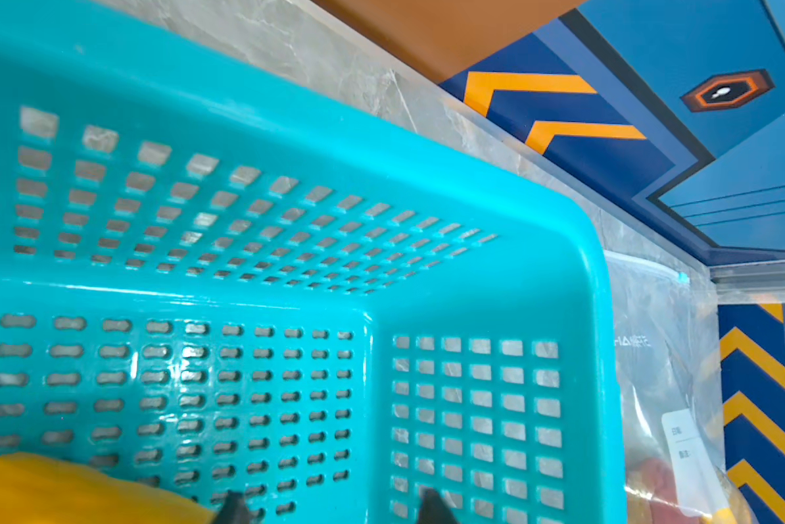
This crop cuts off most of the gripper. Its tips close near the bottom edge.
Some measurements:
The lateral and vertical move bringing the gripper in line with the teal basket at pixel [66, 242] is 3.1 inches to the left and 1.3 inches up.
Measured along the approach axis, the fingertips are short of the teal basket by 2.3 inches.
